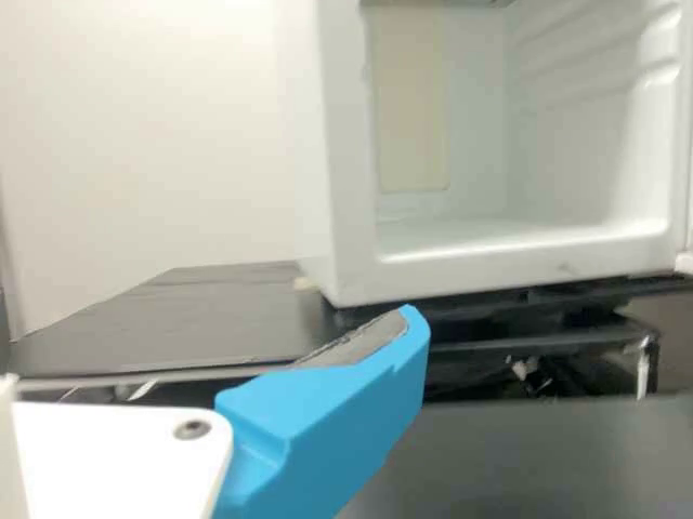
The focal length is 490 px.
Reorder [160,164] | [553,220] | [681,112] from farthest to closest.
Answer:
[160,164]
[553,220]
[681,112]

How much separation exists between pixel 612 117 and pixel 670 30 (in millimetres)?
87

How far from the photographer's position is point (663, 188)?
0.416 m

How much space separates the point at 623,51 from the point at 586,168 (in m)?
0.114

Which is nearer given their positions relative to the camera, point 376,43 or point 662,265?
point 662,265

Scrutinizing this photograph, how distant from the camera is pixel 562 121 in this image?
1.758 ft

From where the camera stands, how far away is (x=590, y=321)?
423 millimetres

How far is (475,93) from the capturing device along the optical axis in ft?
2.042

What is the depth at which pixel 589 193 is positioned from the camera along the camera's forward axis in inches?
19.82

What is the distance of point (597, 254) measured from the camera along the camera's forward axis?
16.34 inches

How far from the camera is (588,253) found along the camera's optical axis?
41.4 cm

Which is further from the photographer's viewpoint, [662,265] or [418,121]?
[418,121]

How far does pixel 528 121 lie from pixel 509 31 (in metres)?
0.118

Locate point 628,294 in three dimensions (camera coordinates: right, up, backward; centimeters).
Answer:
(23.5, -3.0, -40.9)

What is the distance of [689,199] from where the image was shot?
0.410m

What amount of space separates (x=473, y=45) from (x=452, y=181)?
0.548 feet

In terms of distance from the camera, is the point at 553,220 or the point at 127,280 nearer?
the point at 553,220

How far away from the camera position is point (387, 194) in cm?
64.3

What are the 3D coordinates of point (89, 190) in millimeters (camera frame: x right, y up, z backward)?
(-408, 108, -780)

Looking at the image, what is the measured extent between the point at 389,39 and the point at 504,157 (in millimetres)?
209

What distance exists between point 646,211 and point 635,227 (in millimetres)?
17

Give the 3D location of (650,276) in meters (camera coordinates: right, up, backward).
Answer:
(0.265, -0.015, -0.428)

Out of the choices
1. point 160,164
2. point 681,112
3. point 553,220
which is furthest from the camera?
point 160,164
